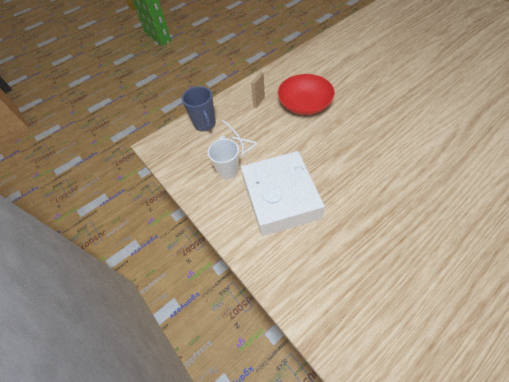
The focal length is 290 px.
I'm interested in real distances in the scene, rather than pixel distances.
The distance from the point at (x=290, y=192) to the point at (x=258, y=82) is 36.4 cm.
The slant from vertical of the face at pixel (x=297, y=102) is 90°.
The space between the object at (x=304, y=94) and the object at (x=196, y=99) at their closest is 18.8 cm.
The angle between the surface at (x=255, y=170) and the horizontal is 0°.
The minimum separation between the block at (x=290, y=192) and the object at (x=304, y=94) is 15.5 cm.
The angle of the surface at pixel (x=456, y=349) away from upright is 90°.
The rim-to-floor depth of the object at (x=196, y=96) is 9.5 cm.
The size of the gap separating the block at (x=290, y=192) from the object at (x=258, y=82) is 24.2 cm.
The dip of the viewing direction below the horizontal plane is 57°.
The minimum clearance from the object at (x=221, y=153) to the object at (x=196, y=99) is 9.2 cm.
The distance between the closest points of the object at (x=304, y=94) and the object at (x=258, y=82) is 4.4 cm.
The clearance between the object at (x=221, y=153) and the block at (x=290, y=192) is 1.5 cm.
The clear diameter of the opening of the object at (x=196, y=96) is 7.3 cm.
